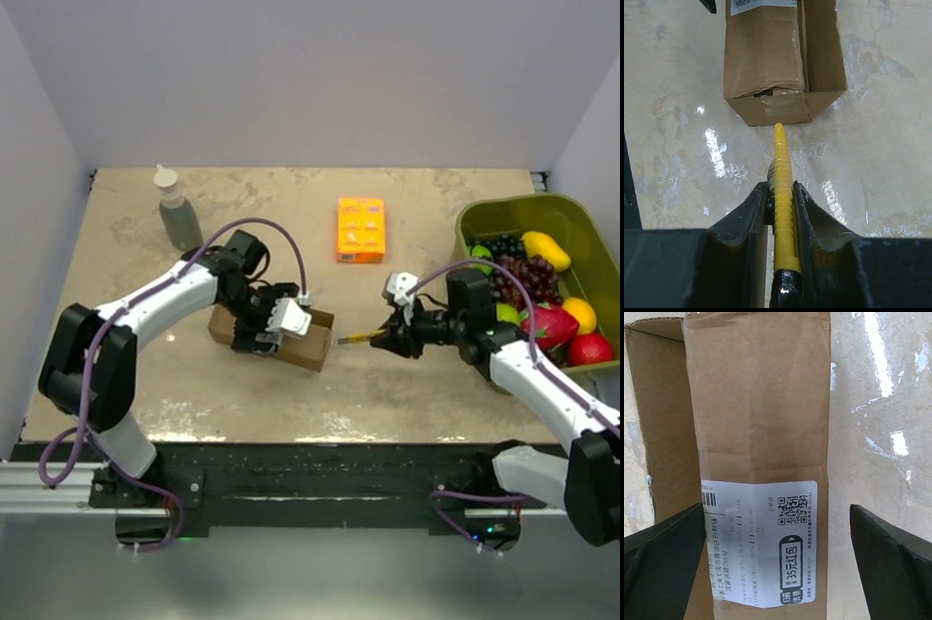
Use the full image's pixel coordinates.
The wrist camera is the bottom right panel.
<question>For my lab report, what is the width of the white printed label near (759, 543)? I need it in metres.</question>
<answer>0.060</answer>
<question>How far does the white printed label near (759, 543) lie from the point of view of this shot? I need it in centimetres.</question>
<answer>13.3</answer>
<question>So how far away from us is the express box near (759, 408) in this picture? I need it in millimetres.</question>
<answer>119</answer>
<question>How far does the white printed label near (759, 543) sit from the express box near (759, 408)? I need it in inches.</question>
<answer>2.7</answer>
